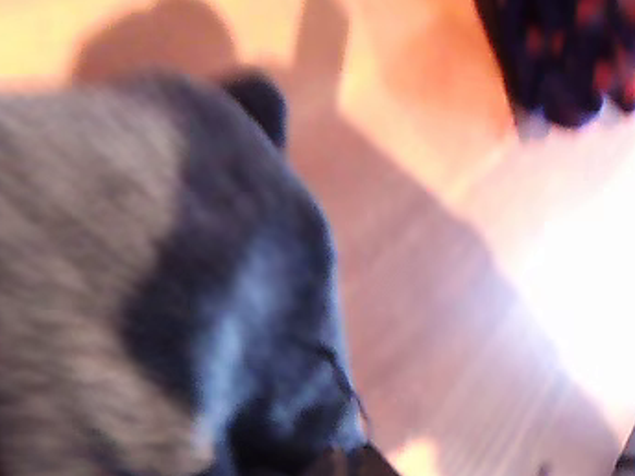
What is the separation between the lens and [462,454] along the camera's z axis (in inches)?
9.36

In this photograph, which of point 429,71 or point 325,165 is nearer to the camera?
point 325,165

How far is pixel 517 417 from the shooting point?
0.866ft

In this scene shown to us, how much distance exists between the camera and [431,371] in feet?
0.76

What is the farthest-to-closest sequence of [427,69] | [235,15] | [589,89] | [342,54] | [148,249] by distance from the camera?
[589,89]
[427,69]
[342,54]
[235,15]
[148,249]

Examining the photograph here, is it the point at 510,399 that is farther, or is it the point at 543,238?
the point at 543,238

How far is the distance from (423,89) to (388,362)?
84 mm

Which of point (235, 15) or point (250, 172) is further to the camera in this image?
point (235, 15)

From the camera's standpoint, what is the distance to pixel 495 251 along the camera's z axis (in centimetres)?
26.8

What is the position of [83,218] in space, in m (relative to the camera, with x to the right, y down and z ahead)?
(-0.042, -0.003, 0.150)

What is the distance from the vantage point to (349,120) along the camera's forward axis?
0.22 metres

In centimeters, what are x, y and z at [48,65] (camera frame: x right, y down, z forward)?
(-4.8, -3.1, 15.4)

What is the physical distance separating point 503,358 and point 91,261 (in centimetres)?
15.5

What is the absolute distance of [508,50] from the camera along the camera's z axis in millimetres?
293

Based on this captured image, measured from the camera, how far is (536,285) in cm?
28.7

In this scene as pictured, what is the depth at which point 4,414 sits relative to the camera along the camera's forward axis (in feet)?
0.41

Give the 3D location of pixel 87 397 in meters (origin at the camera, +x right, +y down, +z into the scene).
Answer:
(-0.039, 0.027, 0.139)

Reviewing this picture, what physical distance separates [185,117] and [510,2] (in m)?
0.17

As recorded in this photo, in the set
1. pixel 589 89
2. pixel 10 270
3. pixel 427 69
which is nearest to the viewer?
pixel 10 270

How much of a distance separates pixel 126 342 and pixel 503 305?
0.500 ft

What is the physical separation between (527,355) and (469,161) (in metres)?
0.07

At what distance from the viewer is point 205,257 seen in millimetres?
163

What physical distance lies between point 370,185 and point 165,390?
0.10 metres
